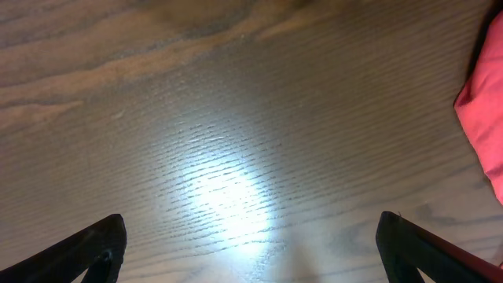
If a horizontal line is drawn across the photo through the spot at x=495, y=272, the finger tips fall above it.
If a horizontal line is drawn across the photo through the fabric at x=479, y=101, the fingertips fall below it.
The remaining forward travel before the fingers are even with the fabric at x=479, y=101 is 118 mm.
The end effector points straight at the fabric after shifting 176 mm right and 18 mm up.
